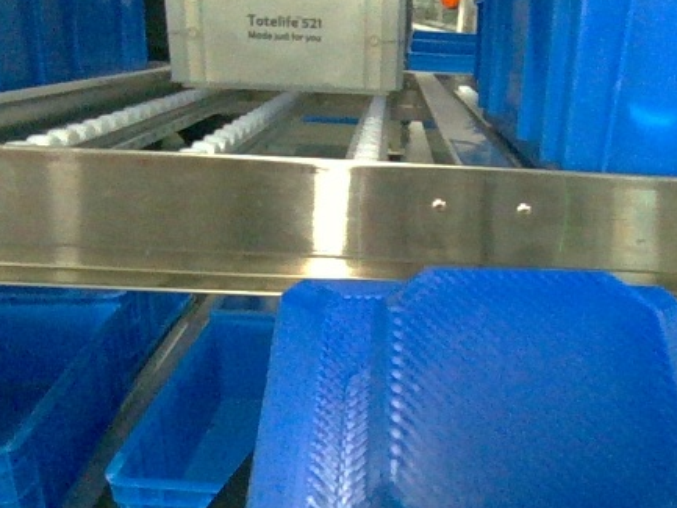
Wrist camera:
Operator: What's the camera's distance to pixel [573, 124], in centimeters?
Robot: 40.0 cm
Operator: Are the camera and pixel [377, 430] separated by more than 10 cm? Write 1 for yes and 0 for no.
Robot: 0
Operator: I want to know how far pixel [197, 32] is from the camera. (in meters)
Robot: 1.031 m
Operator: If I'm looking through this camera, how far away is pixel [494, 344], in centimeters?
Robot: 6.9 cm
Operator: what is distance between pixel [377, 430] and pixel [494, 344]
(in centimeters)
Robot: 1.6 cm
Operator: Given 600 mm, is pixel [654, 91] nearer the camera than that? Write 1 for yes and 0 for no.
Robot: 1
